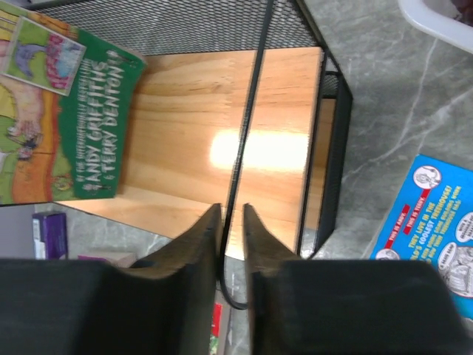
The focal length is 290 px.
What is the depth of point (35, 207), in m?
0.65
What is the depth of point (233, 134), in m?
0.21
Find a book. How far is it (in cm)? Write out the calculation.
Position in the image: (68, 81)
Edge pixels: (72, 26), (72, 199)
Size in the image = 199 - 26 = 173 px
Real size: about 12.8 cm
Distance = focal length * real size / size in the image = 290 * 12.8 / 173 = 21.5 cm
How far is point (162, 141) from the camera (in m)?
0.24
